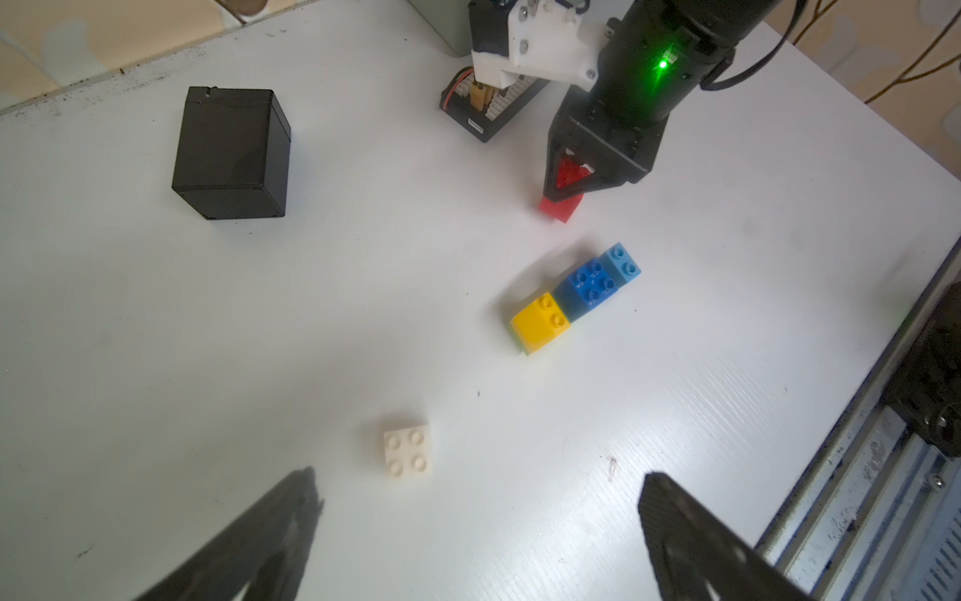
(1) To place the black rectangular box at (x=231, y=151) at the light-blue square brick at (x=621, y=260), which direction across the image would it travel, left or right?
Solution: right
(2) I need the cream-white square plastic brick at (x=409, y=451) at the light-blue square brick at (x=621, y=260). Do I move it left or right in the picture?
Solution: right
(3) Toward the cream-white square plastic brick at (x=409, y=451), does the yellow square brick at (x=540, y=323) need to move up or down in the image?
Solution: down
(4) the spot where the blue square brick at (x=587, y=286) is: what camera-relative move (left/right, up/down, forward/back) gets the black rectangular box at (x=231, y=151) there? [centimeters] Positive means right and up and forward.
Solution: (+29.2, -10.5, -1.0)
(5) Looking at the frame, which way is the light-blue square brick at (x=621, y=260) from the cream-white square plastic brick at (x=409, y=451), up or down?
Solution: up
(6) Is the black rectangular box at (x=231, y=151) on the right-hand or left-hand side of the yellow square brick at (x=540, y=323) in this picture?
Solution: left
